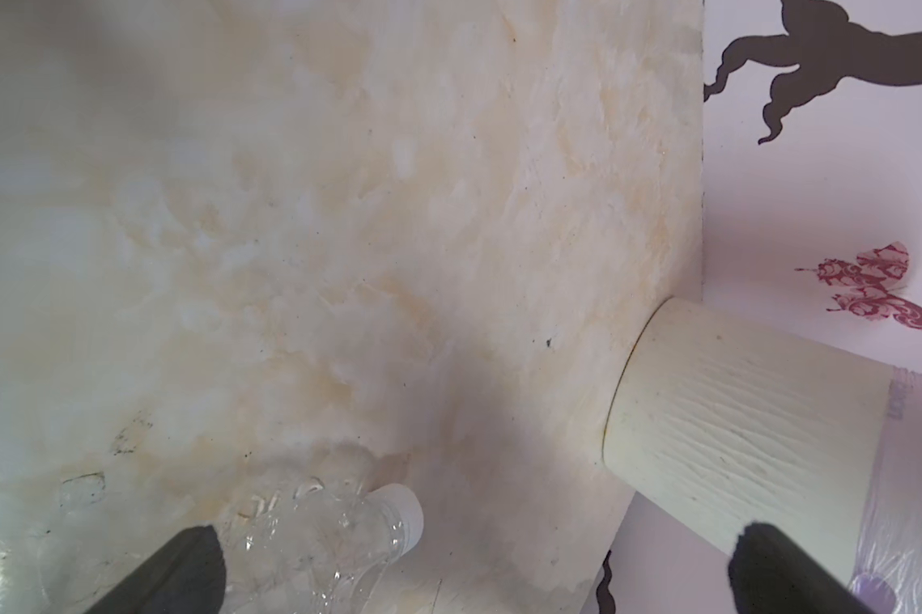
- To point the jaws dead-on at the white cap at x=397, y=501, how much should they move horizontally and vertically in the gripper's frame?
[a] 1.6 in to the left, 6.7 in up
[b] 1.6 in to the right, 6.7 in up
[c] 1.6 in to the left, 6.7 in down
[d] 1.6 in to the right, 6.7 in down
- [c] 1.6 in to the left, 6.7 in down
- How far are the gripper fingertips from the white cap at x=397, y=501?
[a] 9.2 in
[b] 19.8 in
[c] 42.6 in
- [a] 9.2 in
